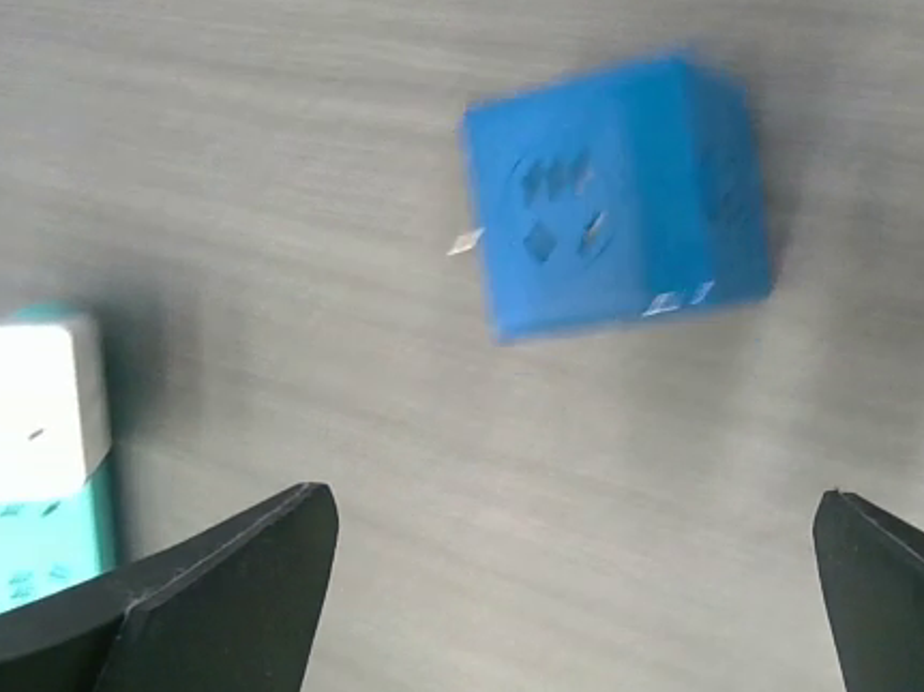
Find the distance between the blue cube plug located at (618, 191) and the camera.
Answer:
About 19 cm from the camera.
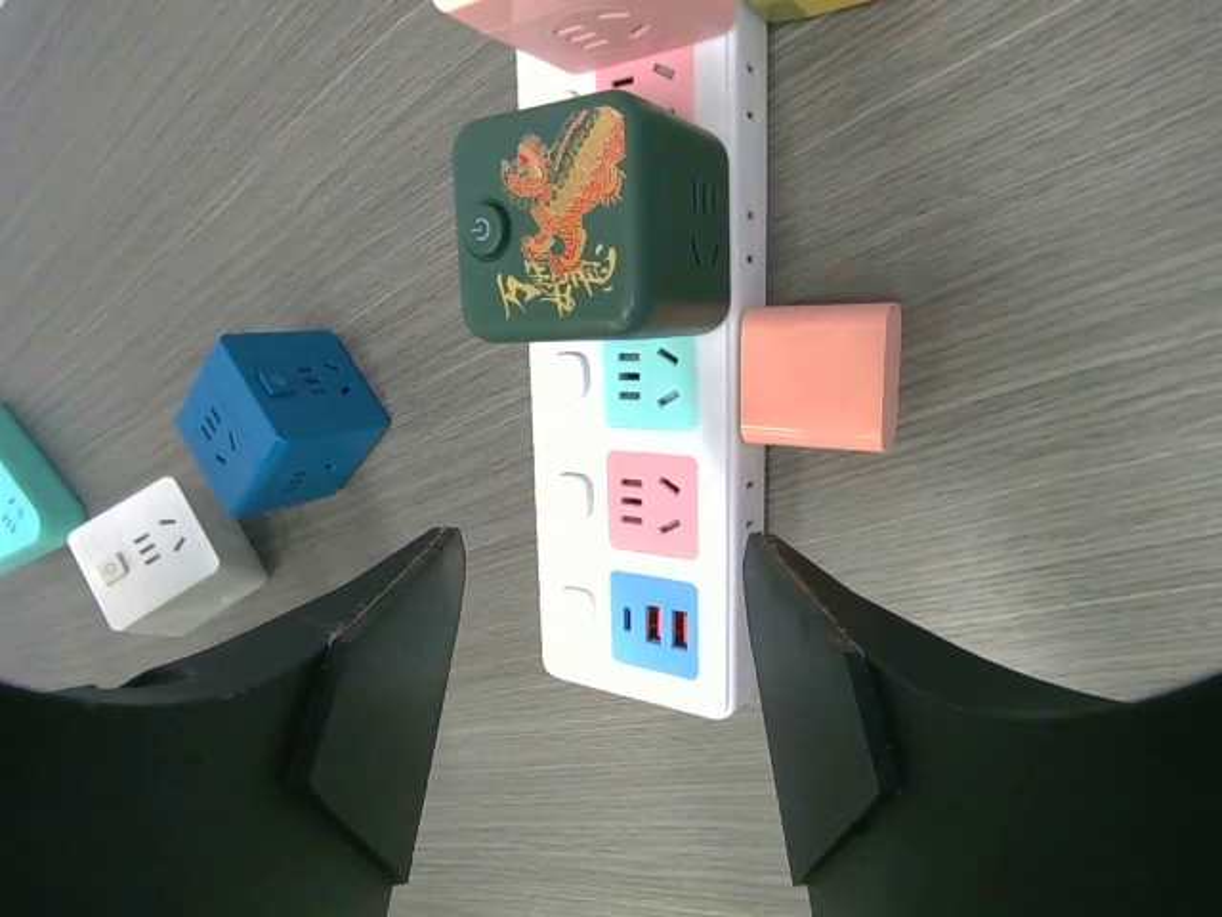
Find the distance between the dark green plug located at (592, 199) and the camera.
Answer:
About 17 cm from the camera.
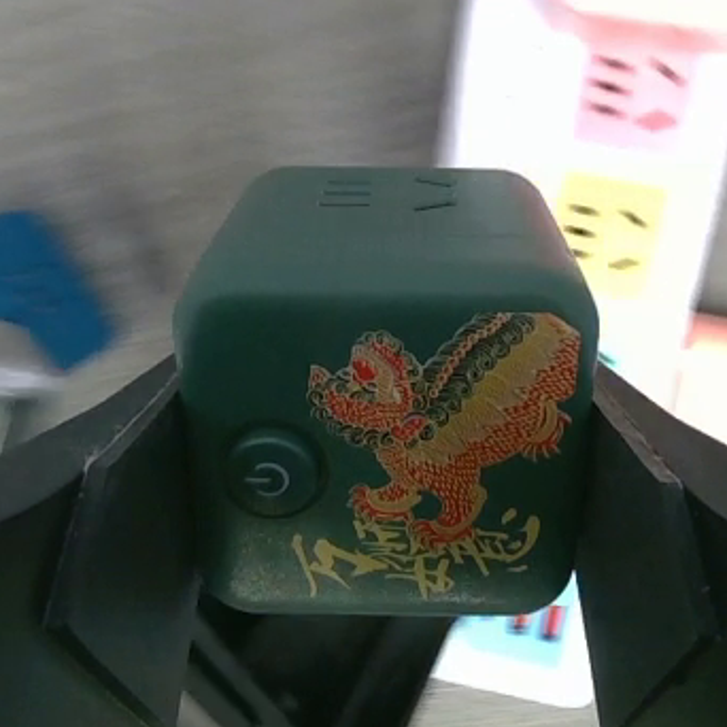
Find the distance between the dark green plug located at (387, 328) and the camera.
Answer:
About 11 cm from the camera.
